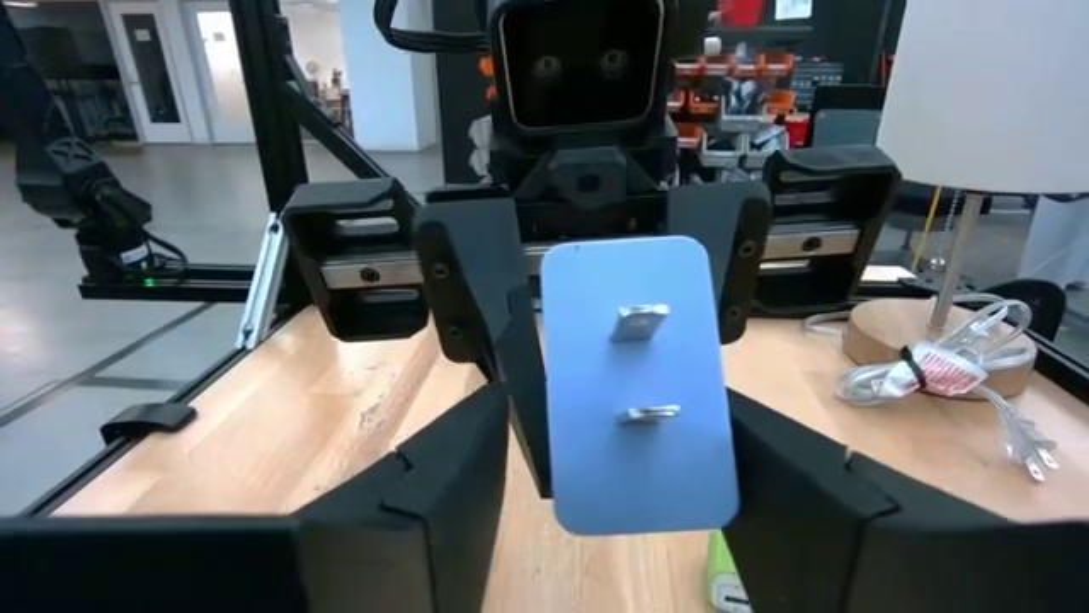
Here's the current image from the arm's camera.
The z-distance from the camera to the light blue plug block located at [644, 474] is 8cm.
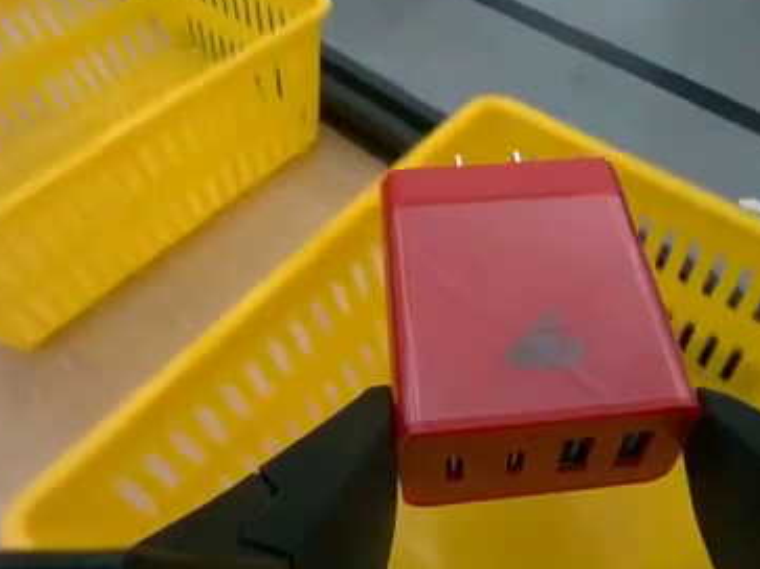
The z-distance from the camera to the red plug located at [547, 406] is 10cm.
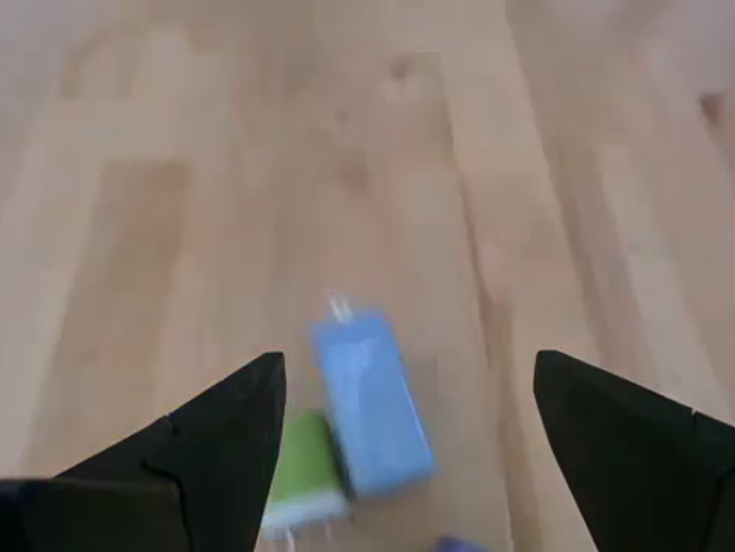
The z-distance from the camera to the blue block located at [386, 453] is 15cm.
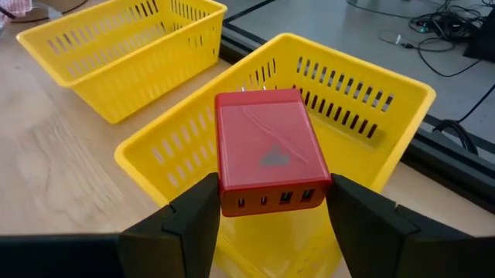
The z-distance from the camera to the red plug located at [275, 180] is 10cm.
